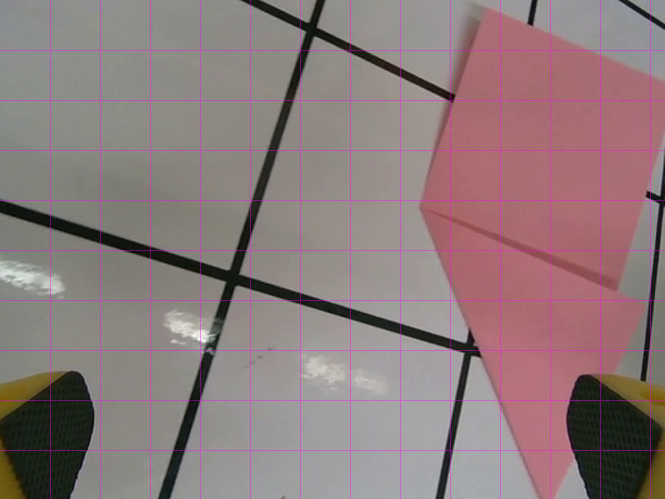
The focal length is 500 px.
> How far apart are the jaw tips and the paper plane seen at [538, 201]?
about 16.6 centimeters
